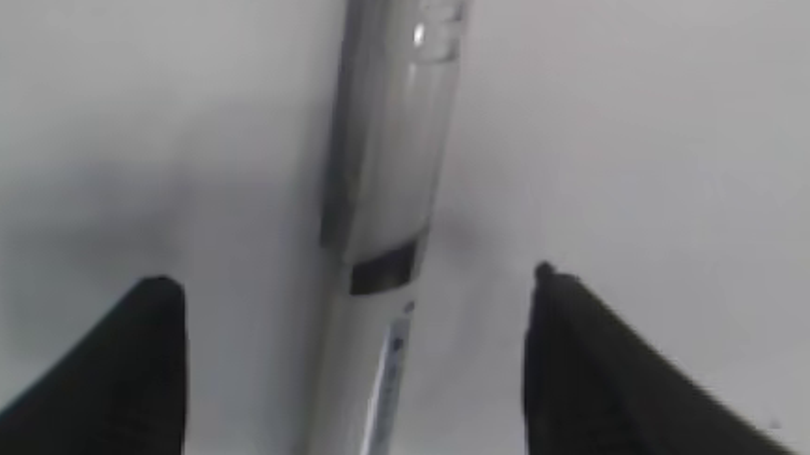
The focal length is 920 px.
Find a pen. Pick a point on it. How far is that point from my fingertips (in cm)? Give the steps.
Where the fingertips would meet: at (355, 342), depth: about 12.0 cm
Pen: at (400, 189), depth: about 11.9 cm
Forward = object depth - fingertip depth = 11.9 - 12.0 = -0.1 cm
Right of the fingertips: about 0.6 cm
Down from the fingertips: about -2.0 cm
Straight-line distance = sqrt(forward^2 + right^2 + down^2) = sqrt((-0.1)^2 + 0.6^2 + (-2.0)^2) = 2.1 cm
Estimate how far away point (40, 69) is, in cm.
12.1
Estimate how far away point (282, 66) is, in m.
0.12
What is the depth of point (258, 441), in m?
0.14
